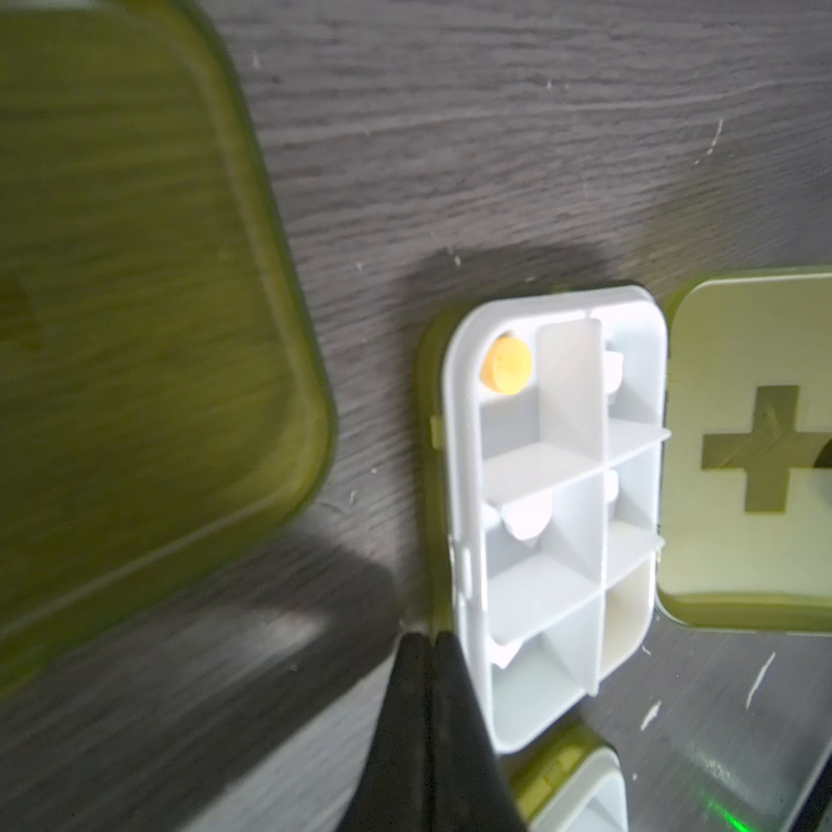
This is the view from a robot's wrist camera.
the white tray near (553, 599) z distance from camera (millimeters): 94
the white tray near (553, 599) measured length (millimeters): 89
